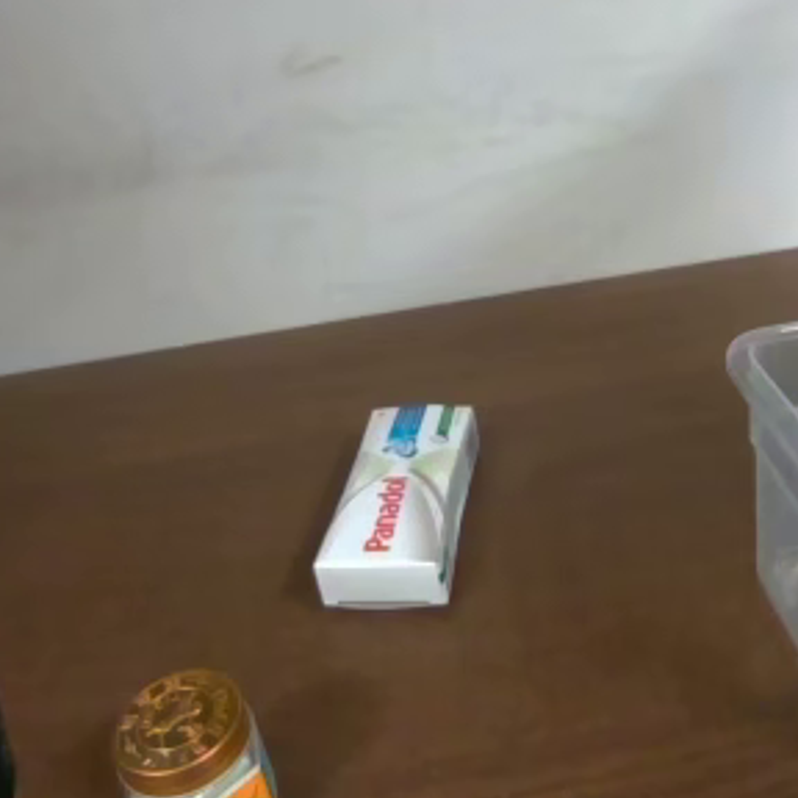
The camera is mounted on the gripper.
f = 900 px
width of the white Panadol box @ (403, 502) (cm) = 5.2
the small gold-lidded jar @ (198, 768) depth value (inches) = 9.8
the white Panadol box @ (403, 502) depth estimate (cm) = 37.8
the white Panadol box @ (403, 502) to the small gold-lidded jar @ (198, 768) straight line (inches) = 6.0
